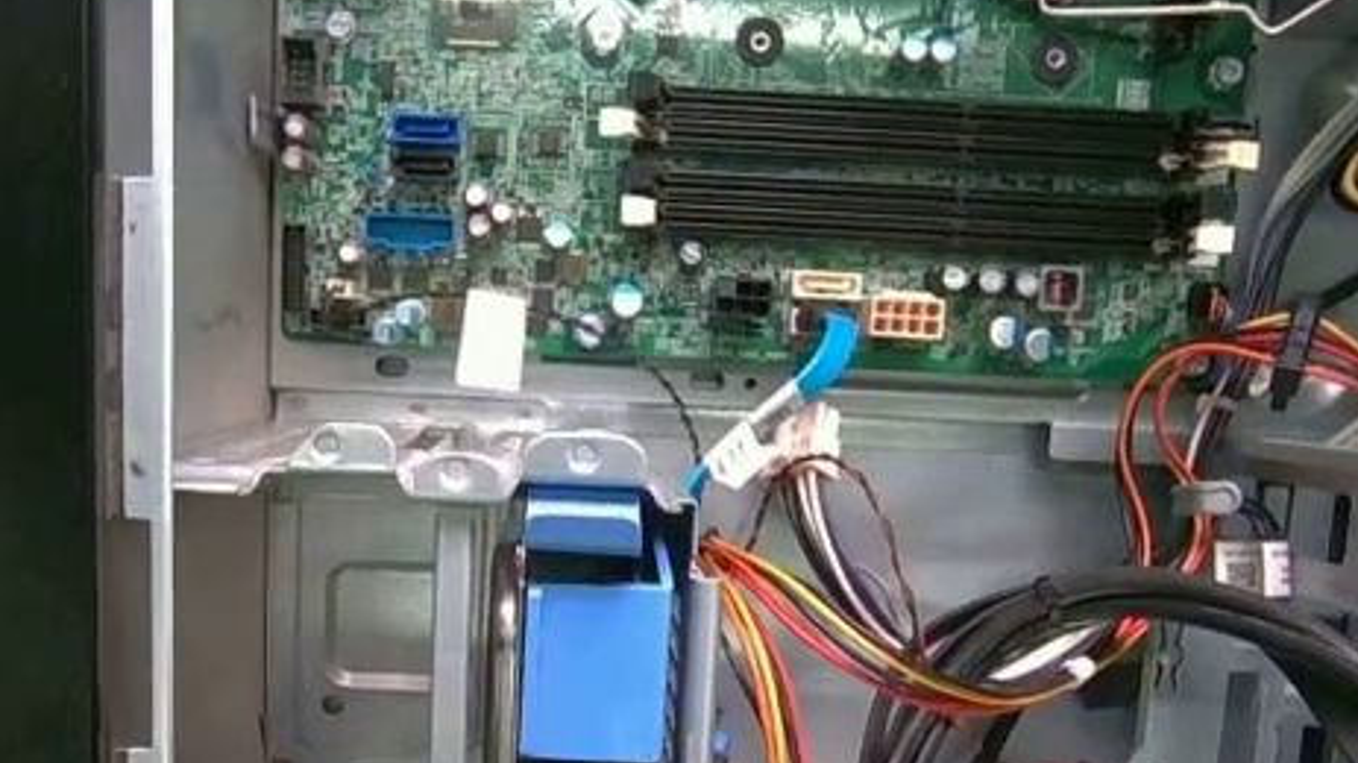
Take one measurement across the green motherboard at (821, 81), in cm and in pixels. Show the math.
Real span ≈ 24.5 cm
Edges: (283, 69), (1245, 91)
Span in pixels = sqrt((1245 - 283)^2 + (91 - 69)^2) = 962 px
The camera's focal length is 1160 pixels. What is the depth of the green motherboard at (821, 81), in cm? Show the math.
Depth = focal length * real span / span in pixels = 1160 * 24.5 / 962 = 29.5 cm
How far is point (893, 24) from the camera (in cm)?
29.3
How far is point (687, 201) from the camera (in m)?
0.294
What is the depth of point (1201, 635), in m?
0.271
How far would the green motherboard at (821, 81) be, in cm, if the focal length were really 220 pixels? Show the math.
Depth = focal length * real span / span in pixels = 220 * 24.5 / 962 = 5.6 cm
